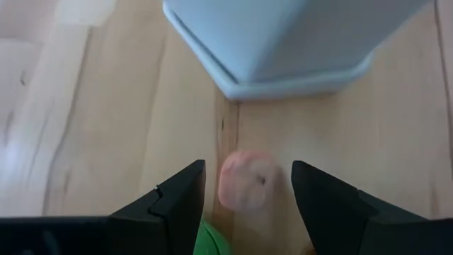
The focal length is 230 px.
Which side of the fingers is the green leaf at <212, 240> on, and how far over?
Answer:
left by 1.8cm
